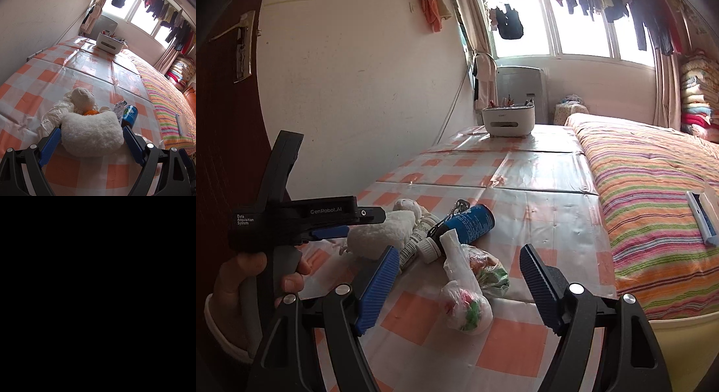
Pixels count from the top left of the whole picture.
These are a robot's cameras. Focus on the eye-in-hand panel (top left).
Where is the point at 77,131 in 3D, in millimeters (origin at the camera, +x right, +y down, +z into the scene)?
(-26, 43, 110)

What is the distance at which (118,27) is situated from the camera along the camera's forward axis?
187.6 centimetres

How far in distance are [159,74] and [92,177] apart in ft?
4.817

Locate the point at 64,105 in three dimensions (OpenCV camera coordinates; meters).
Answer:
(-0.062, 0.013, 0.164)

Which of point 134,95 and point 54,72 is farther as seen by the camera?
point 134,95

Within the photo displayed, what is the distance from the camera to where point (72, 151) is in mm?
106

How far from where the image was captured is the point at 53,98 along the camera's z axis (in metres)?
0.206

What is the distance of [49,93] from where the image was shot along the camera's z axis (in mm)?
209

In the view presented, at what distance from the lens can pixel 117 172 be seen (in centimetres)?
14.2

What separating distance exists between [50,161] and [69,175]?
0.040 m

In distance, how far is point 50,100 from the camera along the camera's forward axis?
0.648ft

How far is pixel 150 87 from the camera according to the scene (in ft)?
1.833

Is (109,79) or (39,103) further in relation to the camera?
(109,79)

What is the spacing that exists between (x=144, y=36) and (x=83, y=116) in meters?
2.815

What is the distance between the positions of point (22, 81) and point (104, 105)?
0.247 meters

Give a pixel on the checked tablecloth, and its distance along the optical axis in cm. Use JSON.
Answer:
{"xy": [31, 84], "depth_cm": 20.1}

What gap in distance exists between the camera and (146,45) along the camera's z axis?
2.076 meters

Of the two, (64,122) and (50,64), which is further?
(50,64)
